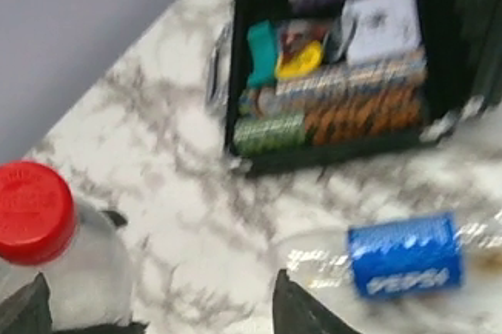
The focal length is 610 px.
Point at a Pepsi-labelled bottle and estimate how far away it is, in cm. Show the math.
Location: (405, 256)
Edge pixels: (434, 216), (444, 289)
Apparent size = sqrt((444 - 434)^2 + (289 - 216)^2) = 74 px
Actual size ≈ 5.4 cm
Depth = focal length * actual size / apparent size = 610 * 5.4 / 74 = 44.5 cm
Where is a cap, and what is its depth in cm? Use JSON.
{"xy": [22, 213], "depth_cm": 18.5}
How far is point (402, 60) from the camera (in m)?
0.542
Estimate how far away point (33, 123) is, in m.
0.796
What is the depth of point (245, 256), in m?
0.559
